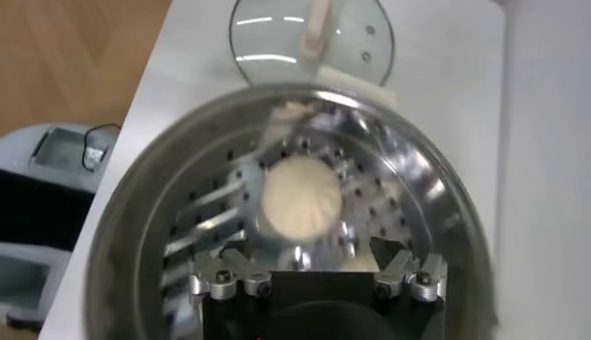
Give me the width of the baozi, please.
=> 7.2 centimetres
